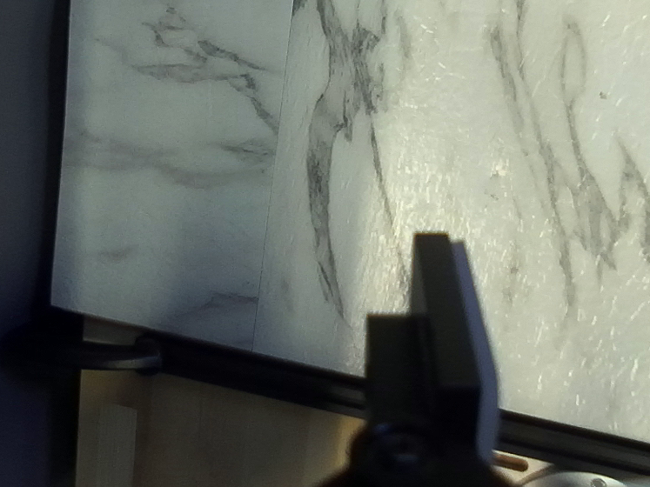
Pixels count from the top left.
depth to the point at (639, 397): 23.2 inches
range delta the point at (39, 463) minus the point at (470, 243): 5.9 inches
the point at (369, 132) depth value: 23.7 inches
range the point at (639, 397) to the point at (369, 132): 9.4 inches
the point at (297, 271) depth estimate: 25.0 inches
camera-to-point at (449, 68) distance: 22.8 inches
the point at (376, 228) distance from lens: 24.2 inches
